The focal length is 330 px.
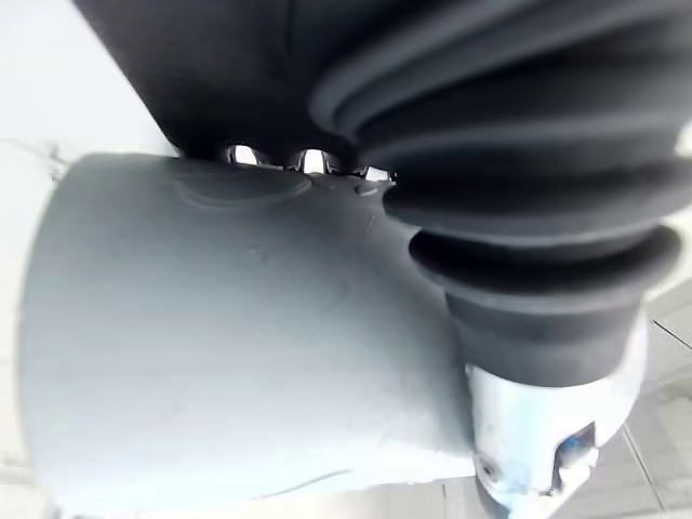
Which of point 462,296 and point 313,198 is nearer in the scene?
point 462,296

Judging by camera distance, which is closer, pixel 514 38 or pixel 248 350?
pixel 514 38

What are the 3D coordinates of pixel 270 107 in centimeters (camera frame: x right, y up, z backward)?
(-1.9, 3.6, -7.4)

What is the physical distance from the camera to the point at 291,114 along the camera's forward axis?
0.247 feet

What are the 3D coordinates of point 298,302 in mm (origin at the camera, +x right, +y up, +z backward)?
(-13, -8, -76)

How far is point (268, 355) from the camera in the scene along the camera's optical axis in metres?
0.072

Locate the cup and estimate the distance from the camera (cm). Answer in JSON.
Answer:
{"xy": [238, 345], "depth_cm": 7.1}

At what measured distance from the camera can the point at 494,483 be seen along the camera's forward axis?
78 mm

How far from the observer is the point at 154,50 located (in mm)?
63

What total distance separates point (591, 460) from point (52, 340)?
11.9 centimetres

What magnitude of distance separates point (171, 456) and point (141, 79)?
8.2 cm

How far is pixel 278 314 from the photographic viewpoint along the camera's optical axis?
0.244 feet

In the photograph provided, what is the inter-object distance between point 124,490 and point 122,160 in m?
0.079

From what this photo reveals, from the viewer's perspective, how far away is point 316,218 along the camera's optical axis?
0.275 ft

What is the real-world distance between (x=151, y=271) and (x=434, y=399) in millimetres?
73

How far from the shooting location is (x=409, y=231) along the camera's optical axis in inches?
3.40

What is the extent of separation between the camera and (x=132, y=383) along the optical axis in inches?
2.68

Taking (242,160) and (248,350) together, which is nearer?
(248,350)
